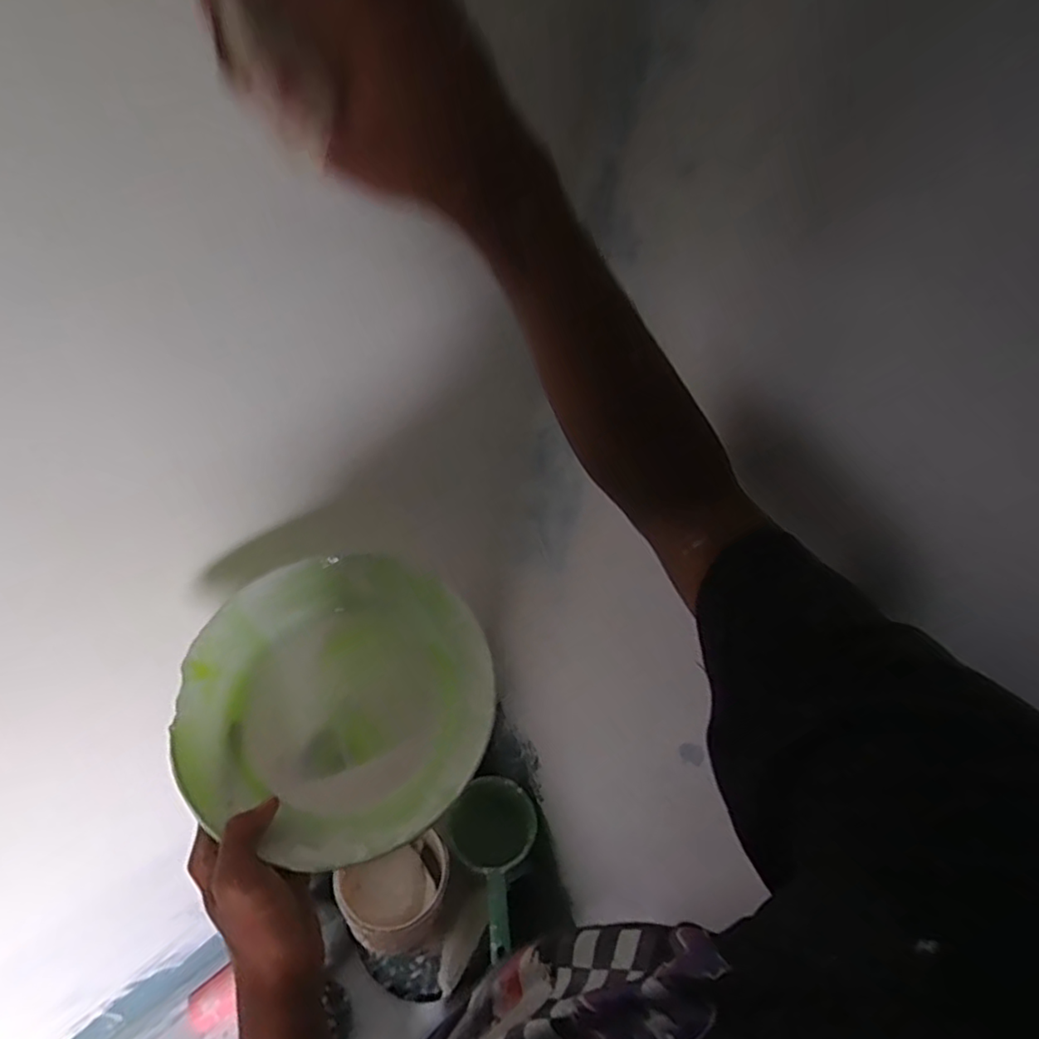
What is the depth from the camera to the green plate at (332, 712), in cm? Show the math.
Opposite edges: (172, 717), (496, 717)
Real size across the view ~ 23.7 cm
Apparent size = 496 - 172 = 324 px
Focal length ~ 600 px
Depth = focal length * real size / apparent size = 600 * 23.7 / 324 = 43.9 cm
